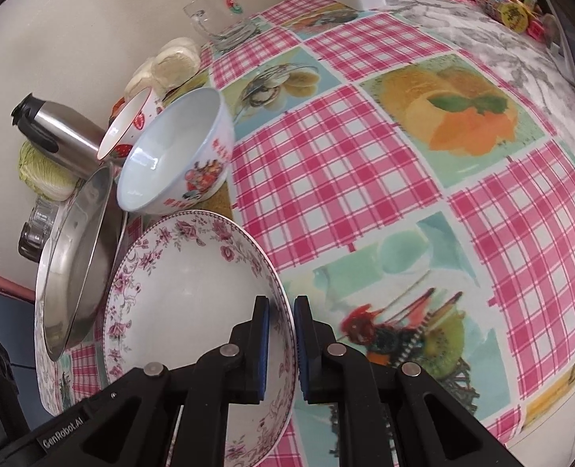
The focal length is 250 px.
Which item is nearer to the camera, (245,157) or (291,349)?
(291,349)

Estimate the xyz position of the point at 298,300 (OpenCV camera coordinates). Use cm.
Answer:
(0.5, 3.2, 11.3)

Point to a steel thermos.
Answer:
(60, 138)

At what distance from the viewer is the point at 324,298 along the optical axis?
12.6 cm

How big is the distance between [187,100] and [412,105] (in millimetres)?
183

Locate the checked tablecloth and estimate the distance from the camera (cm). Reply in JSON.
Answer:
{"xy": [379, 174], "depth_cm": 13.7}

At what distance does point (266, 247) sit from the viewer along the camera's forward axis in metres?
0.153

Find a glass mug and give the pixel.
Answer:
(219, 15)

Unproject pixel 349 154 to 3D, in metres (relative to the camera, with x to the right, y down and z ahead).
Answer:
(0.041, -0.052, 0.151)

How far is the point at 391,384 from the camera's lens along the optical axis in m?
0.064

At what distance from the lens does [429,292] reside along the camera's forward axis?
10.4 centimetres

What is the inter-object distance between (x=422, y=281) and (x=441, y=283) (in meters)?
0.010

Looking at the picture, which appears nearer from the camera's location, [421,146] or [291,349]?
[291,349]

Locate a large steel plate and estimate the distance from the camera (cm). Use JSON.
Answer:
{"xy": [76, 253], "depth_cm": 24.9}

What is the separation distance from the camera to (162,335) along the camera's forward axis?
15.6cm

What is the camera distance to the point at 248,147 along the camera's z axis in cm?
19.4

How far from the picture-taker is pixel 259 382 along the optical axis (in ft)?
0.217

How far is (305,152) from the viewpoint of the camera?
167mm

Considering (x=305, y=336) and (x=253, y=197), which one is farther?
(x=253, y=197)

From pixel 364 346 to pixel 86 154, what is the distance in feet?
1.946

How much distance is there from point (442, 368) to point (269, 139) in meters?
0.194

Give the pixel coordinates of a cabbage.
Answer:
(40, 174)

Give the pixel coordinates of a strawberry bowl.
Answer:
(128, 126)
